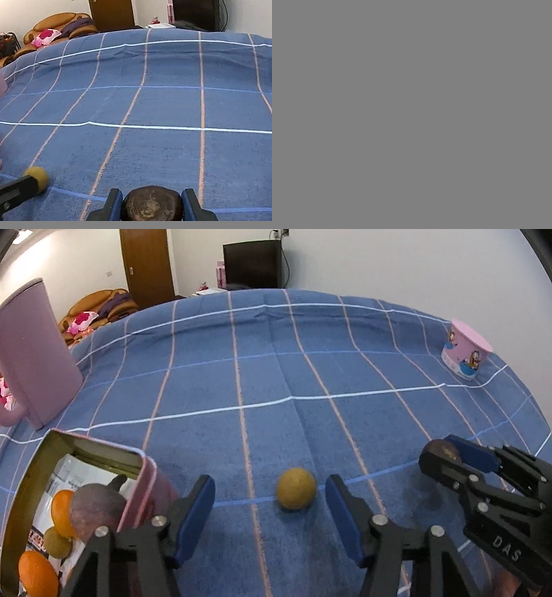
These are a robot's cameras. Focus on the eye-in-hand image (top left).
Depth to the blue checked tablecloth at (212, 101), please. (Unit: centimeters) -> 23.5
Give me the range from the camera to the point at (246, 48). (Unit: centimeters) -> 26.9
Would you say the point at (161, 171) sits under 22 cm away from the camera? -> Yes.
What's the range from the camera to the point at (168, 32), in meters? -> 0.325
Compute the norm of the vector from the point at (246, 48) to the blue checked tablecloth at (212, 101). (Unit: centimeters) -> 12.3
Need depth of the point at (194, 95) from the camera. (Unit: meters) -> 0.254
